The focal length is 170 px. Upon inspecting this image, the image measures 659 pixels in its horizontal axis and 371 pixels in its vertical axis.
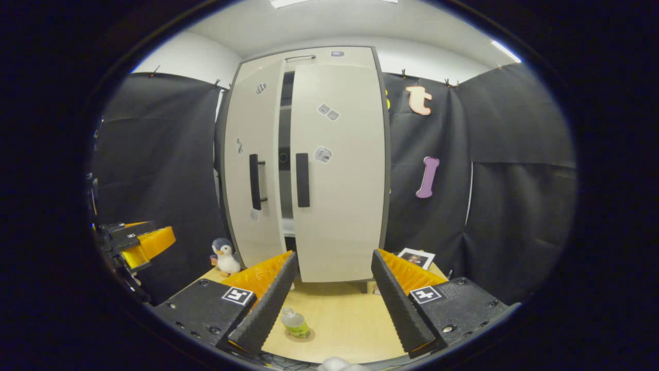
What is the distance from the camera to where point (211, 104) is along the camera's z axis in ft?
2.177

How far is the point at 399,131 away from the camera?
0.794 m

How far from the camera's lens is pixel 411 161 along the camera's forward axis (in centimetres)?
81.0

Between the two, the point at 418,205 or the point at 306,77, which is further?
the point at 418,205

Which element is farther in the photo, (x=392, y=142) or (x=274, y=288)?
(x=392, y=142)

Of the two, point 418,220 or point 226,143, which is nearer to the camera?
point 226,143

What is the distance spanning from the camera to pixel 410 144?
2.612 ft

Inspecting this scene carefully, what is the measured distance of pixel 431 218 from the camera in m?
0.859

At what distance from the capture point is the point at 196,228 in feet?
2.298

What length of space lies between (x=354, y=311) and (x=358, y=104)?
0.736m

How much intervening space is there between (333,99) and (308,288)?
758 mm

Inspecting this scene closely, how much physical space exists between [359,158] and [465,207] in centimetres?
94.5

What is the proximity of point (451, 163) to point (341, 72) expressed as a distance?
0.846 metres

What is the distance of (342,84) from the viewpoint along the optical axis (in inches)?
12.85

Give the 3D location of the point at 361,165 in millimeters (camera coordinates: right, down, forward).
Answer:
(71, -63, 365)

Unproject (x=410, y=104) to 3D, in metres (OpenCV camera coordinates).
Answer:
(0.471, -0.561, 0.756)

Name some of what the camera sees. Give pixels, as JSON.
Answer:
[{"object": "small clear bottle", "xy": [295, 321]}, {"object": "penguin toy", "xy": [224, 255]}]

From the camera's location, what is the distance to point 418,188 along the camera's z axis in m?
0.831
